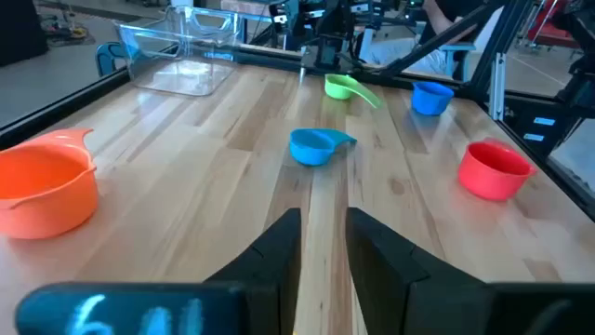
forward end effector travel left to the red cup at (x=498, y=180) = 24.3 centimeters
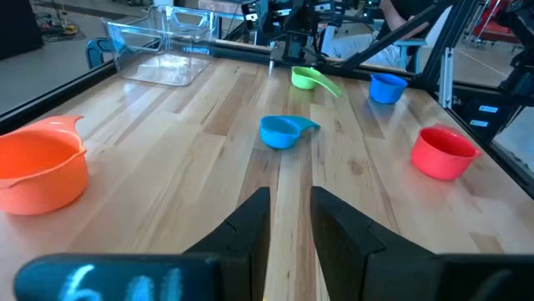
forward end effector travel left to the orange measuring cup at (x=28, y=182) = 11.2 centimeters
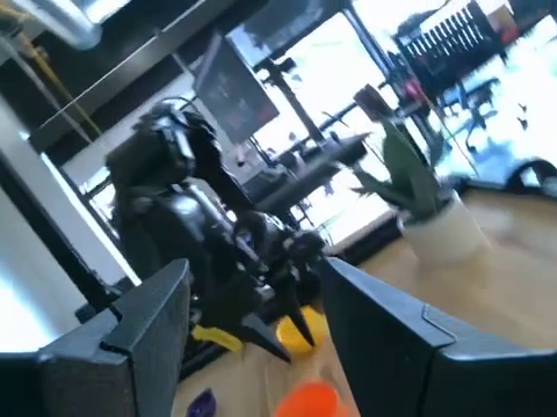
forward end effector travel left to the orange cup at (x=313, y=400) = 21.5 centimeters
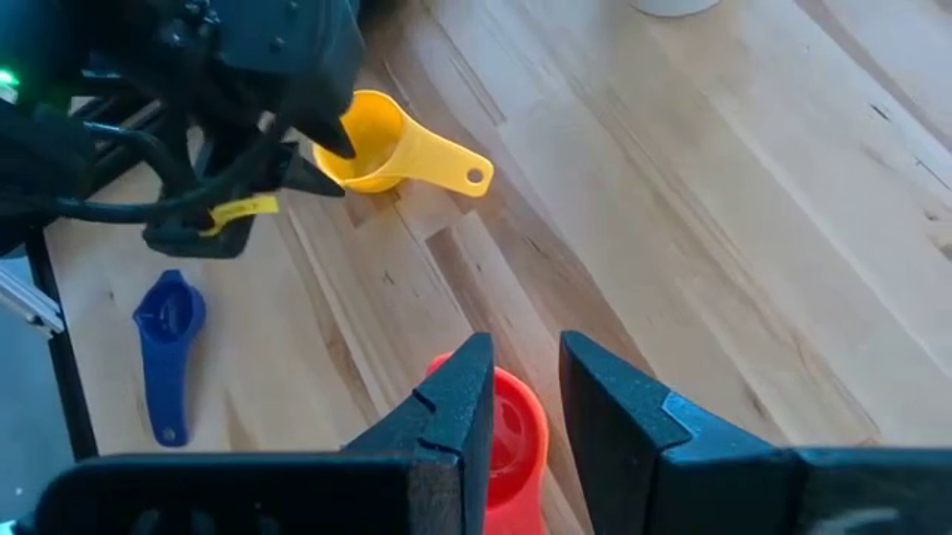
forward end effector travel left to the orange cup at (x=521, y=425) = 12.7 centimeters
